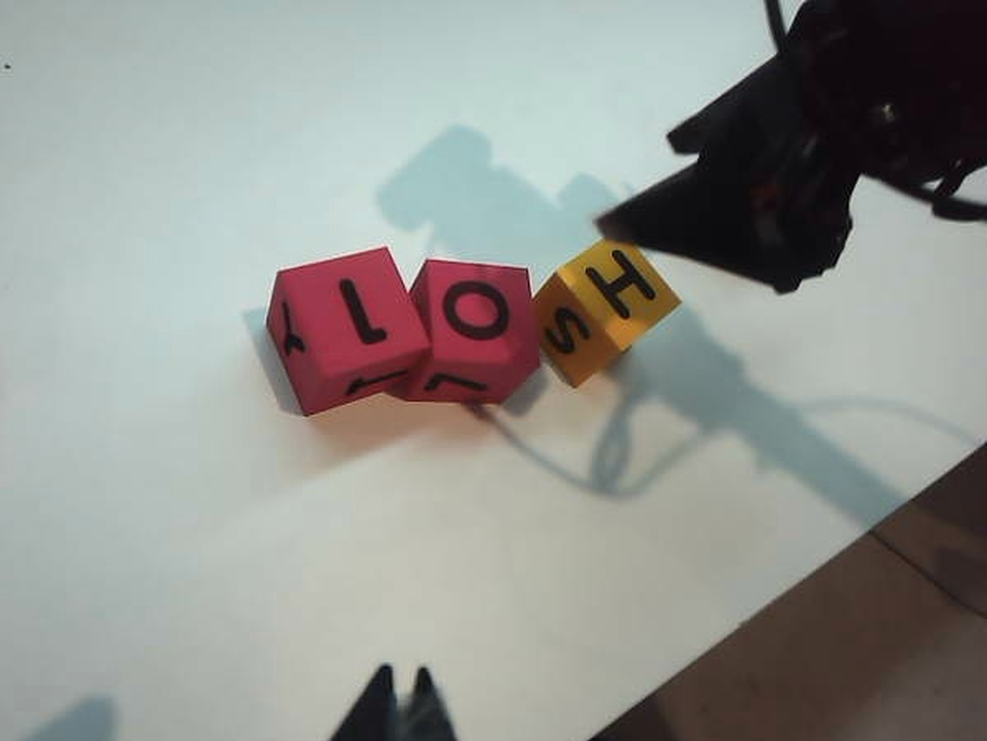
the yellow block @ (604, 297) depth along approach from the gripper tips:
10 in.
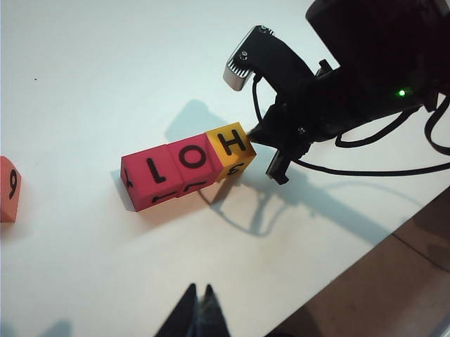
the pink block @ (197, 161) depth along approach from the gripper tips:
9 in.
